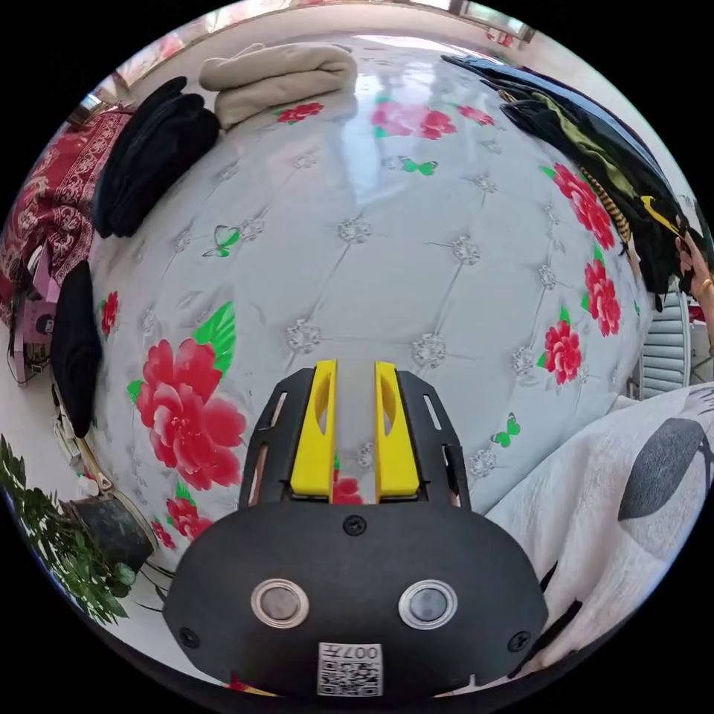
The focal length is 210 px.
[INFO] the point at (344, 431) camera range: 0.174 meters.
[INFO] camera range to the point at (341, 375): 0.172 meters.
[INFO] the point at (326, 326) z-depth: 0.171 meters.
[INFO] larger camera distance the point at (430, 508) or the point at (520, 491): The point at (520, 491).
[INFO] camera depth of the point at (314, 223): 0.168 meters.
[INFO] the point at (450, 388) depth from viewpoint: 0.171 meters.
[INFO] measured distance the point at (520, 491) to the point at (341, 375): 0.245 meters.
